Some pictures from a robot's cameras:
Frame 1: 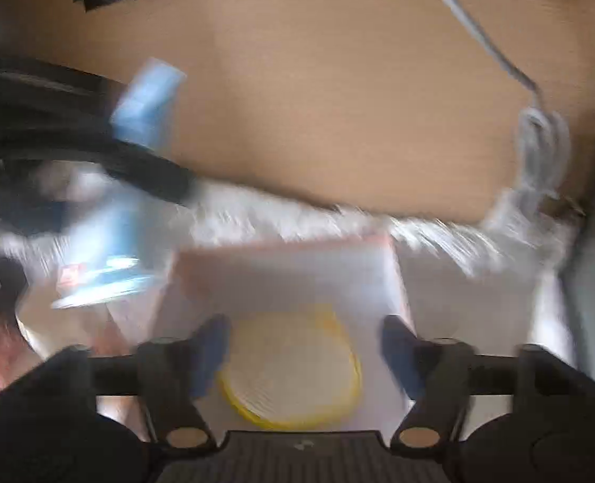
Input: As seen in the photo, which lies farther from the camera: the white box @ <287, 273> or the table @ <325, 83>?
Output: The white box
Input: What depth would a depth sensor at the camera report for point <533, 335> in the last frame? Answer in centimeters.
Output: 26.8 cm
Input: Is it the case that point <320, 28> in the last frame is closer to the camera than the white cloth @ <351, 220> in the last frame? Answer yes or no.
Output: Yes
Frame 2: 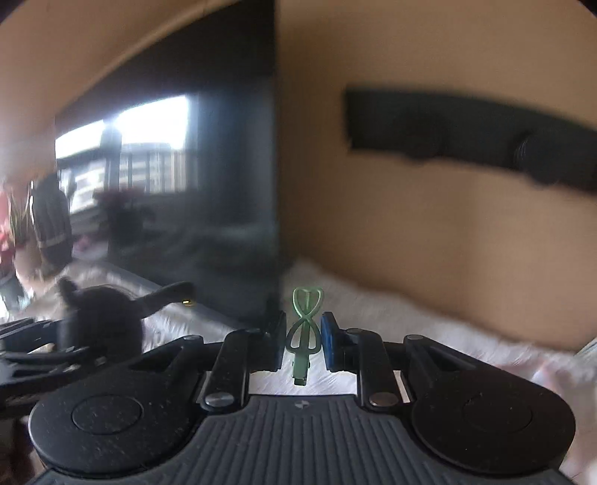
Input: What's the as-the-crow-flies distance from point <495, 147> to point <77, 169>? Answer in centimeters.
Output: 72.4 cm
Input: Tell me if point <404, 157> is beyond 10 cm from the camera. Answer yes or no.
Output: Yes
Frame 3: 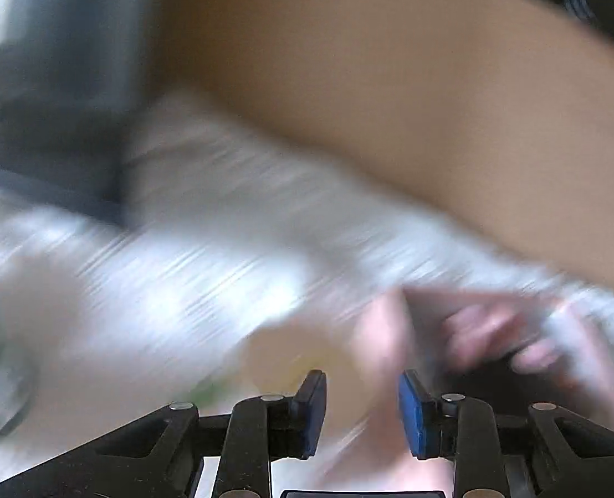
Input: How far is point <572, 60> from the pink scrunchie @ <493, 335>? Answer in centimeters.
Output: 22.7 cm
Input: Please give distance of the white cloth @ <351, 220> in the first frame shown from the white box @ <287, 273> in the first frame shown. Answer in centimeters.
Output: 7.9 cm
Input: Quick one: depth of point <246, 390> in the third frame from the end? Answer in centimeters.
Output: 27.1 cm
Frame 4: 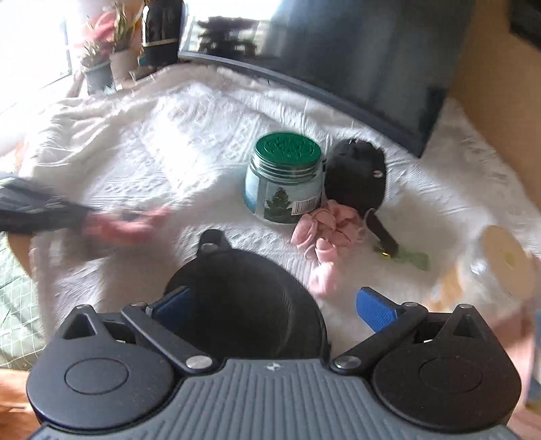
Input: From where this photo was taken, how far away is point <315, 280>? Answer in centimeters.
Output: 22.1 cm
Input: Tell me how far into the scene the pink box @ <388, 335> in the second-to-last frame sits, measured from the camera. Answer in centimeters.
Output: 27.6 cm
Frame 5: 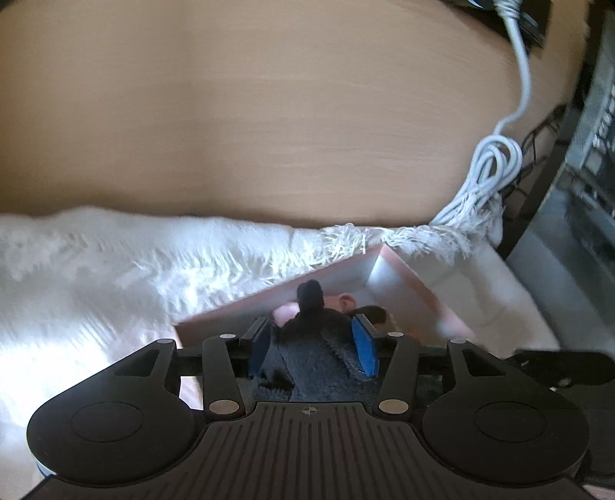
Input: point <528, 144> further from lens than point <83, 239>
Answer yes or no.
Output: Yes
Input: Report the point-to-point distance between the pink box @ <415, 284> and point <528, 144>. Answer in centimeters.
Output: 25.6 cm
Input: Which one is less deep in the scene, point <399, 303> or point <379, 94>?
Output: Point <379, 94>
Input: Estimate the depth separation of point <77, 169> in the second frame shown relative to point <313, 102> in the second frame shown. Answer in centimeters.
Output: 12.4 cm
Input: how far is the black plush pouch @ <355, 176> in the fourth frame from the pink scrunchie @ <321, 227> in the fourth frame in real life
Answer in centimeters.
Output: 6.1 cm
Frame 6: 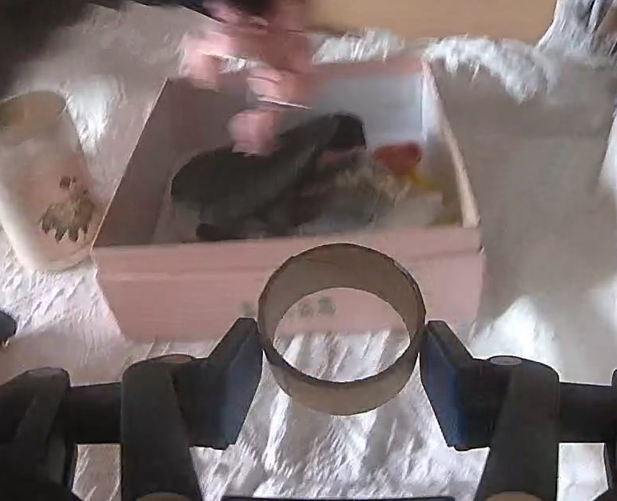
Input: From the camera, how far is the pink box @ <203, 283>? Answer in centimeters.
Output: 28.4 cm
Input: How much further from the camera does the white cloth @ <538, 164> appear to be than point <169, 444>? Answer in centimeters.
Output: 30.2 cm
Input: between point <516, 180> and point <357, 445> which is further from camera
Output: Point <516, 180>
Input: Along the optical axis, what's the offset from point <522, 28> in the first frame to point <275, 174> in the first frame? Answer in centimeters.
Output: 15.6 cm
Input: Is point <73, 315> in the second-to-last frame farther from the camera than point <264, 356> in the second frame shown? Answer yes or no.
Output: Yes
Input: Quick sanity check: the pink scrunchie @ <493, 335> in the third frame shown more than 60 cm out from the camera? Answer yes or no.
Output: No
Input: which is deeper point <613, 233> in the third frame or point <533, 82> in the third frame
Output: Point <613, 233> in the third frame
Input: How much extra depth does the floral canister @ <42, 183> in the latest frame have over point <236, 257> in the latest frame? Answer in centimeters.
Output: 5.2 cm
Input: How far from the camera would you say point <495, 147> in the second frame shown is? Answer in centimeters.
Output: 22.2 cm
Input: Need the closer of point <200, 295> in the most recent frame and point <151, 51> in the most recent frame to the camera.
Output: Point <200, 295> in the most recent frame
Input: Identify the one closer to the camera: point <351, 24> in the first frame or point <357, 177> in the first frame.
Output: Point <351, 24> in the first frame
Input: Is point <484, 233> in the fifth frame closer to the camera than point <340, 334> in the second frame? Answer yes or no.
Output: No
